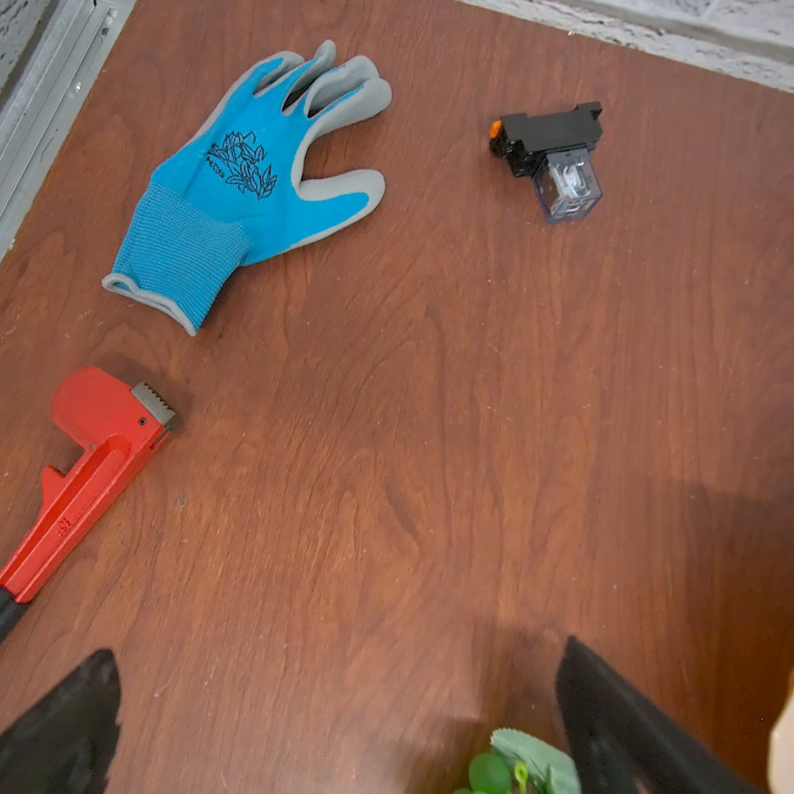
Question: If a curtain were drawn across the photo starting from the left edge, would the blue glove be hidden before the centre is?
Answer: yes

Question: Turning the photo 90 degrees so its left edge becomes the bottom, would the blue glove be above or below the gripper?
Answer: below

